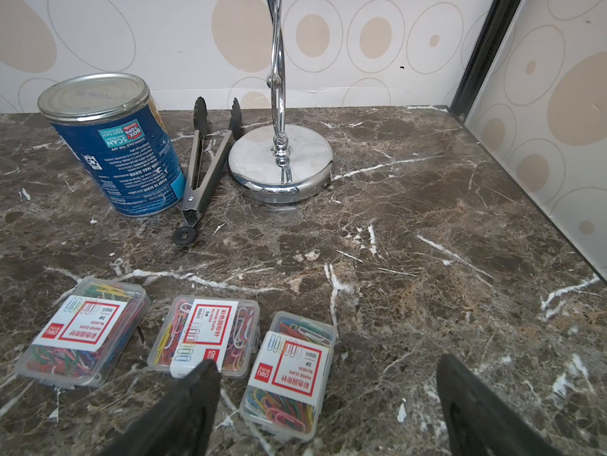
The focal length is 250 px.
Right now, the blue-labelled tin can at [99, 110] is twenty-seven centimetres from the gripper tips.
